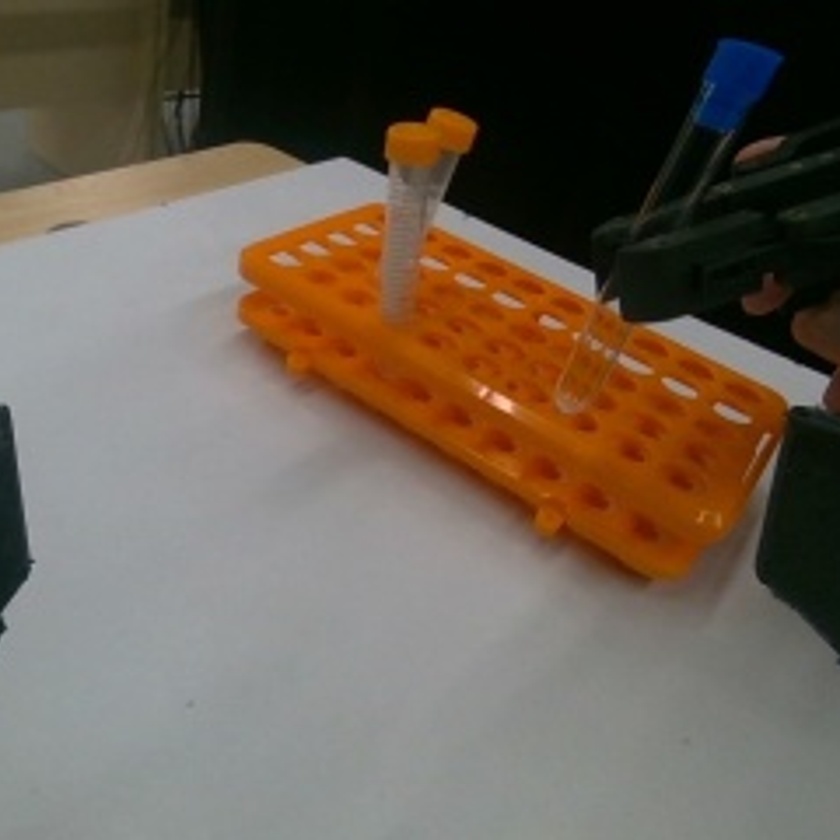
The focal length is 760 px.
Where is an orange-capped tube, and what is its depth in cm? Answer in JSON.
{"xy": [411, 141], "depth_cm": 29.0}
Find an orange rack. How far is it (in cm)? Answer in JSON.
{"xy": [635, 470], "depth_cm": 28.2}
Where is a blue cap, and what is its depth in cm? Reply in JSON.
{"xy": [740, 68], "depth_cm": 19.5}
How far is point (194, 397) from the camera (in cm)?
35.4
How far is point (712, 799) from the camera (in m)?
0.237
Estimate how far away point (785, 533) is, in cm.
8.9
